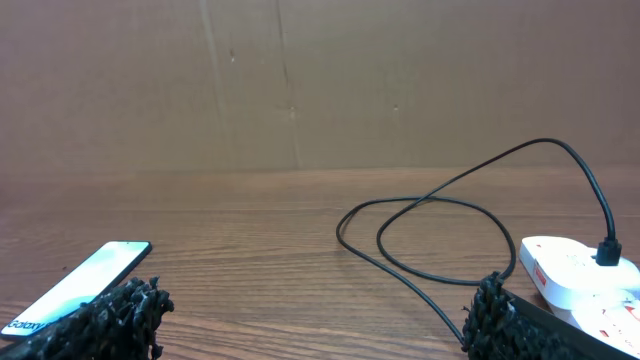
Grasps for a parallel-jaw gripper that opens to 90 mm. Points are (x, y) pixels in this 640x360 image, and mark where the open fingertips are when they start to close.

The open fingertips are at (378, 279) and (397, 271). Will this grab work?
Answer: Yes

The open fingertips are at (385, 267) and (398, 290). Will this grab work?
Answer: No

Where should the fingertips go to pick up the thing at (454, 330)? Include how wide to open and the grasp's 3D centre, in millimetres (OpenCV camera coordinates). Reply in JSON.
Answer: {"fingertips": [[384, 289], [397, 268]], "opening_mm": 37, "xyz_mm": [80, 108, 350]}

